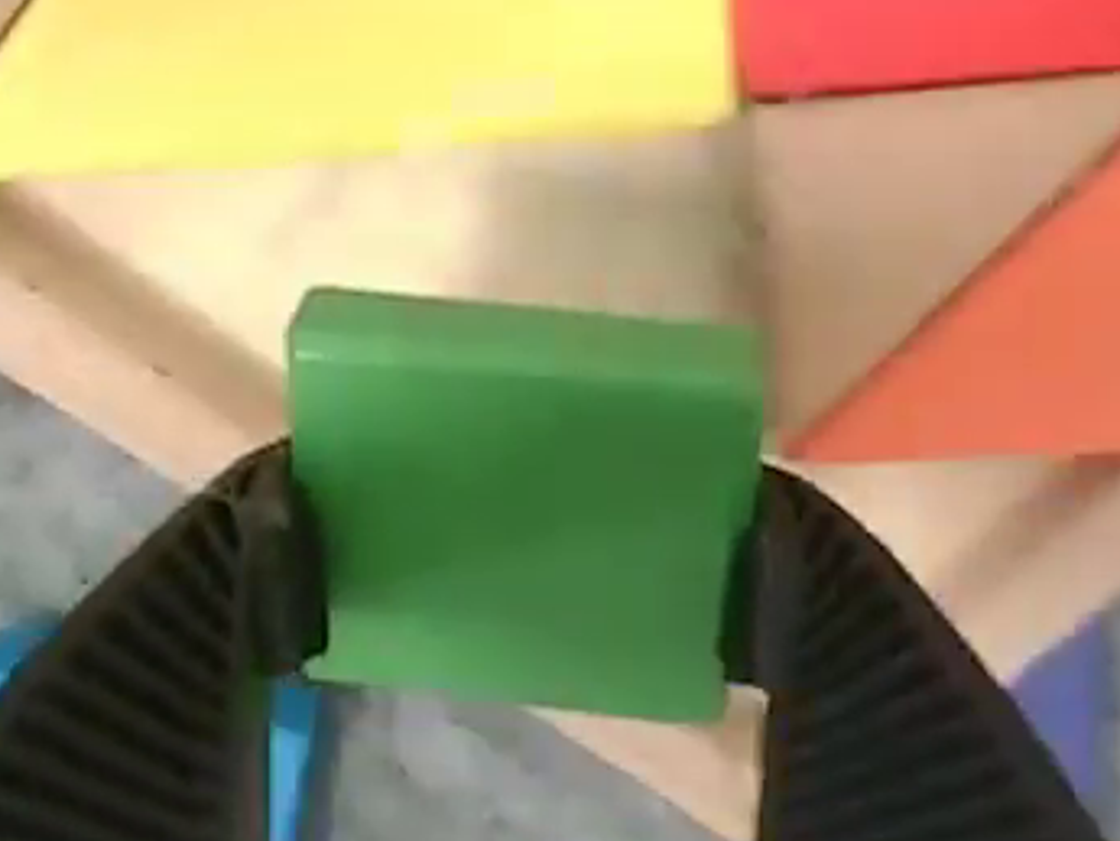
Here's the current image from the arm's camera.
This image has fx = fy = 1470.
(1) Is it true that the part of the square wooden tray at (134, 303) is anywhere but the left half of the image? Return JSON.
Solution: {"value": "no"}
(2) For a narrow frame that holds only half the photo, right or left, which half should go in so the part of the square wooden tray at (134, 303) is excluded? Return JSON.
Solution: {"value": "right"}
